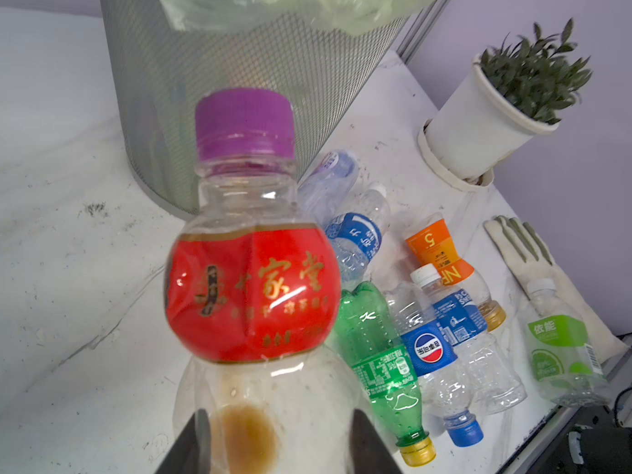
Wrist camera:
1. farther from camera: the green bottle at (371, 348) or the small red-labelled bottle at (253, 272)?
It would be the green bottle.
2. Looking at the green bottle at (371, 348), how wide is it?
It measures about 4.9 cm.
3. Length of the purple cap at (244, 119) (longest side)?
I'd say 2.9 cm.
